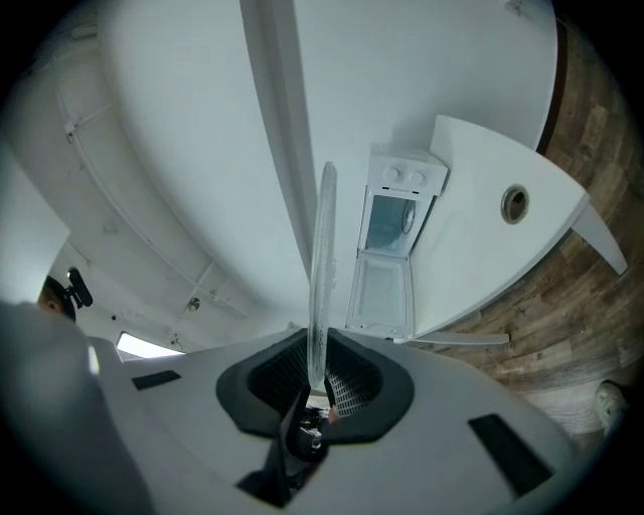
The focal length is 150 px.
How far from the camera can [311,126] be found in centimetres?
63.0

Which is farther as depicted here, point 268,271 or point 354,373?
point 268,271

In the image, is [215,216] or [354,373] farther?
[215,216]

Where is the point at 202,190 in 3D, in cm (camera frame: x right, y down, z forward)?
(-95.3, -52.1, 97.6)

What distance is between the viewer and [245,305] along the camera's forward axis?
3055 mm

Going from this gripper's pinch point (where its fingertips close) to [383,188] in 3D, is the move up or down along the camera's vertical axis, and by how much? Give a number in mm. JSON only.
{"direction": "up", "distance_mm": 283}

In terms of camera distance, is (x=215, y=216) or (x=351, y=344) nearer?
(x=351, y=344)

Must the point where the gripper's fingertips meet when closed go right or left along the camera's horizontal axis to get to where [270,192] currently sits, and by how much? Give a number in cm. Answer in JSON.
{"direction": "left", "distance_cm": 30.6}

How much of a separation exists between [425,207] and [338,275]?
4.281 ft

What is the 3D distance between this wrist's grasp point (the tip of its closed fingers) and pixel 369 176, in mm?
469

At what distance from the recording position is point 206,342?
7.256 feet

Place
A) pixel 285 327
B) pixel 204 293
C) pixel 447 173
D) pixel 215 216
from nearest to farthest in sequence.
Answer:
1. pixel 447 173
2. pixel 215 216
3. pixel 204 293
4. pixel 285 327

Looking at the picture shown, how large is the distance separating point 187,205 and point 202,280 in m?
1.234

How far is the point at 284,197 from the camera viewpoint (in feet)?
2.850

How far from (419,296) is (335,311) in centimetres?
245.9

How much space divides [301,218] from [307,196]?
0.215 metres

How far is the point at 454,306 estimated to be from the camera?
28.4cm

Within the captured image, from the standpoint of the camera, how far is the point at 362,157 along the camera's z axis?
694 mm

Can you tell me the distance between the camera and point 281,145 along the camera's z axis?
0.701 meters

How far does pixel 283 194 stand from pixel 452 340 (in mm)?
1211

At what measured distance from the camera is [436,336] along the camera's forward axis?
58.8cm

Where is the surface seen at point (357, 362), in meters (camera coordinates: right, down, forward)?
(0.019, 0.057, 0.070)

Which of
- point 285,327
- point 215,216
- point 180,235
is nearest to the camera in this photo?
point 215,216

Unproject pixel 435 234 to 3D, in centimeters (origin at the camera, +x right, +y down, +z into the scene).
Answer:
(38.3, -7.1, 44.3)

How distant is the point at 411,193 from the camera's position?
0.455m

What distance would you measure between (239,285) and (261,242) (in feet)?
6.130

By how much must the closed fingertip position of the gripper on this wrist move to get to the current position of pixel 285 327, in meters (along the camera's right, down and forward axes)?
(-0.787, 1.495, 2.944)
